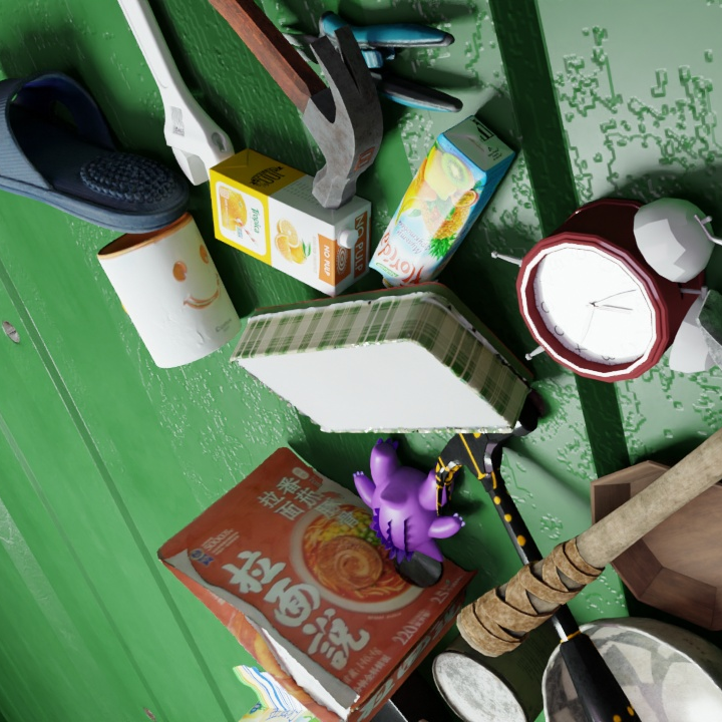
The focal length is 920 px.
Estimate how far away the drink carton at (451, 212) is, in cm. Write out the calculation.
Opposite edges: (485, 125), (386, 287)
Actual size ≈ 11.7 cm
Size in pixels = √((485 − 386)² + (287 − 125)²) = 190 px
Depth = focal length × actual size / size in pixels = 920 × 11.7 / 190 = 56.7 cm
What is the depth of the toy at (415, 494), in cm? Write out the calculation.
Opposite edges: (372, 448), (441, 561)
Actual size ≈ 10.6 cm
Size in pixels = √((441 − 372)² + (561 − 448)²) = 132 px
Depth = focal length × actual size / size in pixels = 920 × 10.6 / 132 = 73.9 cm
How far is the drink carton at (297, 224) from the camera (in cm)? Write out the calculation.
Opposite edges: (208, 182), (371, 253)
Actual size ≈ 12.6 cm
Size in pixels = √((371 − 208)² + (253 − 182)²) = 178 px
Depth = focal length × actual size / size in pixels = 920 × 12.6 / 178 = 65.1 cm
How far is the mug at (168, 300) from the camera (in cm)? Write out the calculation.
Opposite edges: (124, 234), (189, 363)
Actual size ≈ 12.0 cm
Size in pixels = √((189 − 124)² + (363 − 234)²) = 144 px
Depth = focal length × actual size / size in pixels = 920 × 12.0 / 144 = 76.7 cm
